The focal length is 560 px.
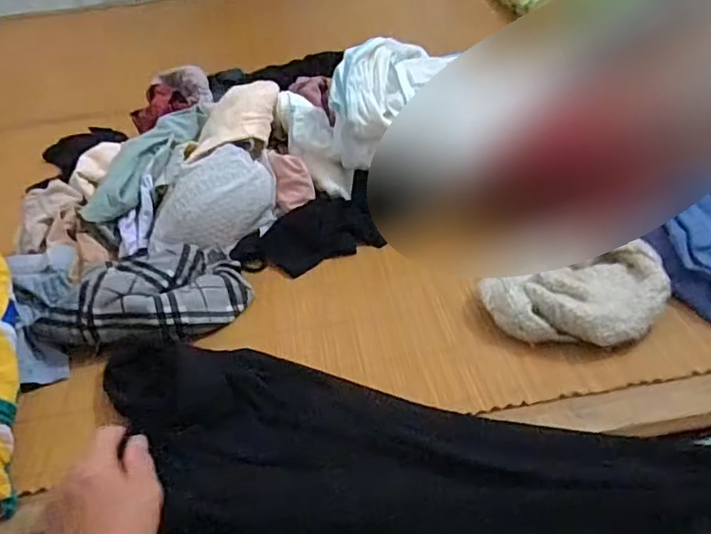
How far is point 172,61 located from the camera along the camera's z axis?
1.721 meters

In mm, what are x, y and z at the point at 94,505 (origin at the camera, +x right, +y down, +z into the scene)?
(-182, 166, 389)

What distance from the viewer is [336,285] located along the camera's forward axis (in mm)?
670

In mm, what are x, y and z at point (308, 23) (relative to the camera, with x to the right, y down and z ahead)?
(-152, -779, 1787)

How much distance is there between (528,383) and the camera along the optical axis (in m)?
0.530

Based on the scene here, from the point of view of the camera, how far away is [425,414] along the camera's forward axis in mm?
496

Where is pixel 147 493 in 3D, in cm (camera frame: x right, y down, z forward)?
(-15.5, 16.9, 41.7)

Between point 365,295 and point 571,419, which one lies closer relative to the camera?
point 571,419

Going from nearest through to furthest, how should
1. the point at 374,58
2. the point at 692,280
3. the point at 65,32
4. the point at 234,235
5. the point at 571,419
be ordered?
the point at 571,419
the point at 692,280
the point at 234,235
the point at 374,58
the point at 65,32

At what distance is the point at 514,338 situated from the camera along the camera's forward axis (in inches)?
22.35

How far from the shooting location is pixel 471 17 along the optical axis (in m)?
1.585

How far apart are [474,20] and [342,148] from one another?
105.0 cm

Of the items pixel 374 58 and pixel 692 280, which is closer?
pixel 692 280

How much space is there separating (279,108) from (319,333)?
348 mm

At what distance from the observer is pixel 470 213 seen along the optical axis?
751 millimetres

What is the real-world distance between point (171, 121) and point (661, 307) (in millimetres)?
647

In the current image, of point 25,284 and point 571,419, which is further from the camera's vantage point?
point 25,284

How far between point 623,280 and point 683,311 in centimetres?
7.3

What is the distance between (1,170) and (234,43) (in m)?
0.833

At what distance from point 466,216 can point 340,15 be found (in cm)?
126.7

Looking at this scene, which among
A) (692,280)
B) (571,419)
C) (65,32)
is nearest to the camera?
(571,419)

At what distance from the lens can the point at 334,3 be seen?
5.810 ft

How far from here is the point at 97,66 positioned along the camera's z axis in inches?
64.18
